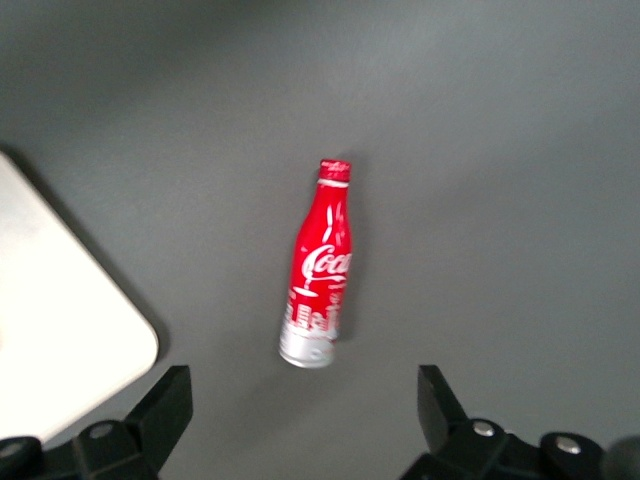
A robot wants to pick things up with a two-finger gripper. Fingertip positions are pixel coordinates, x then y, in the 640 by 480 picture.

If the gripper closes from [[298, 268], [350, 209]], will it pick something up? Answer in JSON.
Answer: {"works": false, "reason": "finger_hits_object"}

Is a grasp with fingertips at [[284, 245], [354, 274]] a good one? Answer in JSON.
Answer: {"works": true}

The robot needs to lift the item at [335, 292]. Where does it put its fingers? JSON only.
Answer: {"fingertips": [[281, 257], [357, 267]]}

